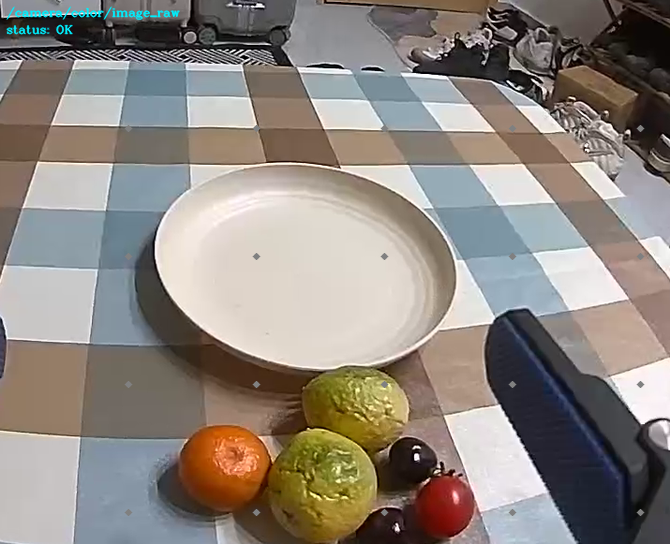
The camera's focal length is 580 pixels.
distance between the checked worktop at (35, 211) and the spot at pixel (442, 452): 328 mm.
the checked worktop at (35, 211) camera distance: 390 mm.
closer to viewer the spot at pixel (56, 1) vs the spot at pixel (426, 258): The spot at pixel (426, 258).
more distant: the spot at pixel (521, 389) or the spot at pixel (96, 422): The spot at pixel (96, 422).
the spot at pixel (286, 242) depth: 414 mm.
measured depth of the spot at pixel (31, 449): 259 mm.
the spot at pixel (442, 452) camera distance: 311 mm.
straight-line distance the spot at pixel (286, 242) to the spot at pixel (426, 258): 101 mm.
